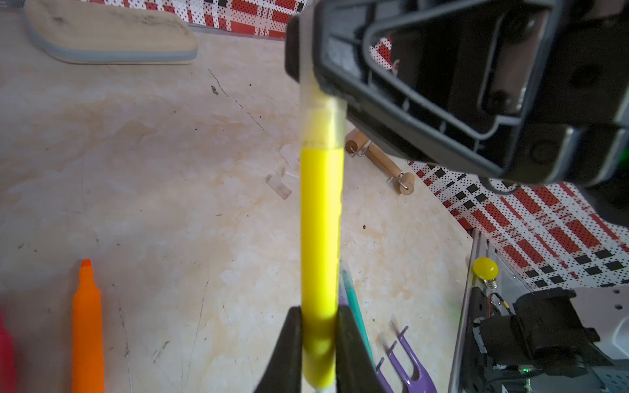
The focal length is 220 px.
**Tell me which of the point at (143, 187) and the point at (312, 92) sits nearer to the lens.**
the point at (312, 92)

**For this image, determine the depth of the point at (493, 134).**
~75 mm

**Work out whether the point at (564, 209) or the point at (334, 246) is the more distant one.**
the point at (564, 209)

**Range to the point at (184, 182)?**
~267 mm

**I'm wondering how far the point at (124, 103) is from the point at (143, 187).**
~122 mm

**Check: the point at (124, 103) nearer than 100 mm to camera? Answer yes or no.**
no

